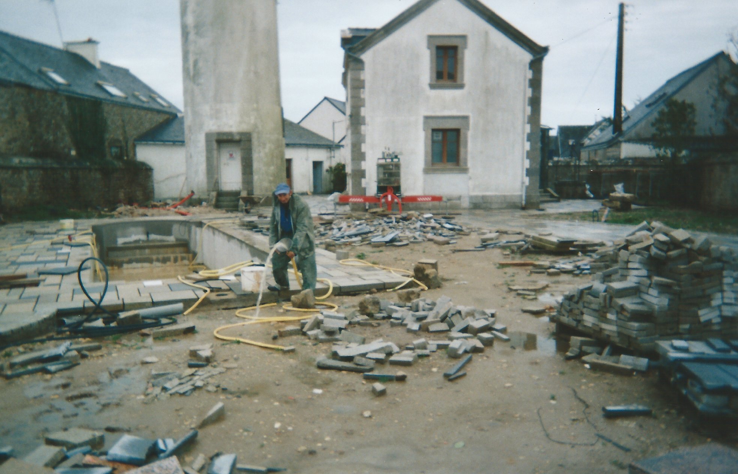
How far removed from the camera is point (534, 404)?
4.14 m

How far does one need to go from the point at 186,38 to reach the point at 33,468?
865 inches

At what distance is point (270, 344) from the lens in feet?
18.1

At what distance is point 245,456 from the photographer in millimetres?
3385

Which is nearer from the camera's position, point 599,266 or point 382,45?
point 599,266

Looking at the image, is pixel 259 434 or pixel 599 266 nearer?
pixel 259 434

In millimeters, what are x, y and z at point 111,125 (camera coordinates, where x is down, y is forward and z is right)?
(-6042, 28781, -13921)

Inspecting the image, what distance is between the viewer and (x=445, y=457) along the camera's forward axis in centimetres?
339

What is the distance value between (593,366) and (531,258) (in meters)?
5.75

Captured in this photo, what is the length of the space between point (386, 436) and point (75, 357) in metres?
3.16

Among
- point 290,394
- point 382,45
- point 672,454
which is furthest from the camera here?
point 382,45

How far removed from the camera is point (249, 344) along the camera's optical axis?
5547 mm

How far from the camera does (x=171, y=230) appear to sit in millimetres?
17953

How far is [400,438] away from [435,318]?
2.47 metres

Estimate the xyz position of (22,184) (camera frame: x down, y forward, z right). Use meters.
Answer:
(-2.07, 20.88, -13.60)

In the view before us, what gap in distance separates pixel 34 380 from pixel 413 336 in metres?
3.59

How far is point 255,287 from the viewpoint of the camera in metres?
7.27

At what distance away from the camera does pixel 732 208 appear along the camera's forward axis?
17.0 meters

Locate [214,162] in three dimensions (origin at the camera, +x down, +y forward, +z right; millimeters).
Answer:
(-3130, 22234, -6472)

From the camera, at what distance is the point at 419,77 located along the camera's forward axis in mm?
19672

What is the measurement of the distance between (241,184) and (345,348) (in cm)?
1837

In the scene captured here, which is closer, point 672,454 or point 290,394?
point 672,454

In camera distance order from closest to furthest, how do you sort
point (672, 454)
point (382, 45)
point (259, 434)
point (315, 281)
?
point (672, 454)
point (259, 434)
point (315, 281)
point (382, 45)
